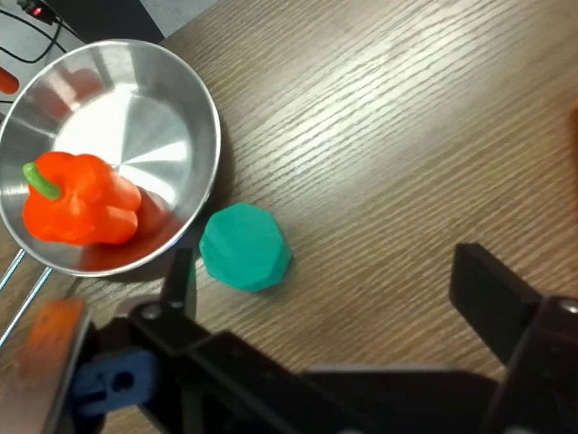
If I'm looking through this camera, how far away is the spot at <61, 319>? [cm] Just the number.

10.3

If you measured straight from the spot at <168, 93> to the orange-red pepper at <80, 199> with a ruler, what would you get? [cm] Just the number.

9.1

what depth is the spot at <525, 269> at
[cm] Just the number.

23.4

